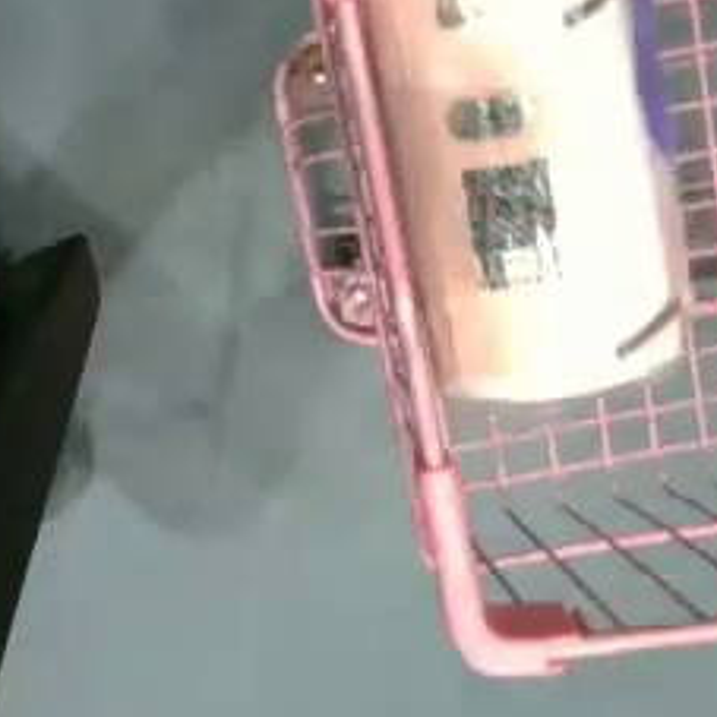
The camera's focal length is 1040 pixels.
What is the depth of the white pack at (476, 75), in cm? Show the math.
Actual size: about 8.9 cm
Opposite edges: (376, 89), (636, 55)
Size in pixels = sqrt((636 - 376)^2 + (89 - 55)^2) = 262 px
Depth = focal length * actual size / size in pixels = 1040 * 8.9 / 262 = 35.3 cm
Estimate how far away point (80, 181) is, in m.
1.010
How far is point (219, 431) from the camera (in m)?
1.062
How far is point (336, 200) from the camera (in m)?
1.002
